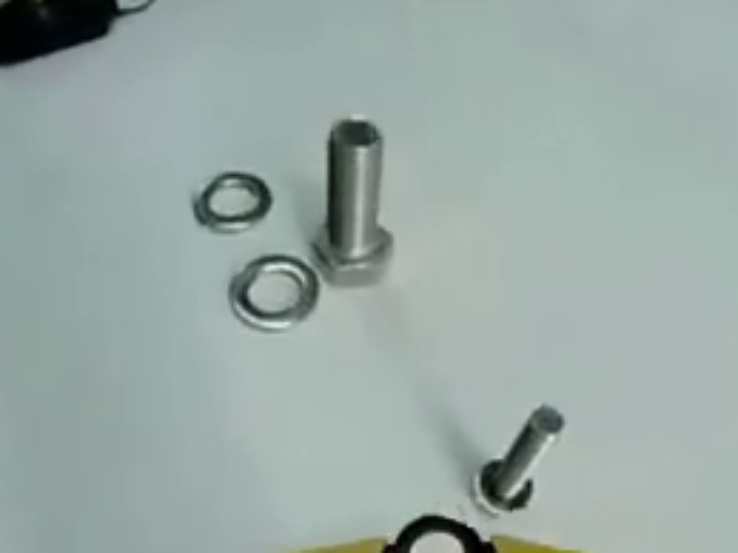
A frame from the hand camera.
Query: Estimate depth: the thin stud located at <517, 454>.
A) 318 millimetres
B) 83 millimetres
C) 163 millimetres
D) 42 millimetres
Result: C) 163 millimetres
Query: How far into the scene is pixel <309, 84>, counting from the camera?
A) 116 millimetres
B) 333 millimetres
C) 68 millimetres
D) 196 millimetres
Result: B) 333 millimetres
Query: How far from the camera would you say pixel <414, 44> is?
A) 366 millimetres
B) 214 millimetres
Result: A) 366 millimetres
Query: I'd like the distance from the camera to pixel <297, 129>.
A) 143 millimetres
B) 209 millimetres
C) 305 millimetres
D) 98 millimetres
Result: C) 305 millimetres
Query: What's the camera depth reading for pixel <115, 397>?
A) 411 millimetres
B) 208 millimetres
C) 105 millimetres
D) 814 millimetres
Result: B) 208 millimetres
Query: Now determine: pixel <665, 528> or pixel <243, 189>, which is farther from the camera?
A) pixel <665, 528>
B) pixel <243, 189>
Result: B) pixel <243, 189>
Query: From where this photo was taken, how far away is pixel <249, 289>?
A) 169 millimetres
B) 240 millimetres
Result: B) 240 millimetres
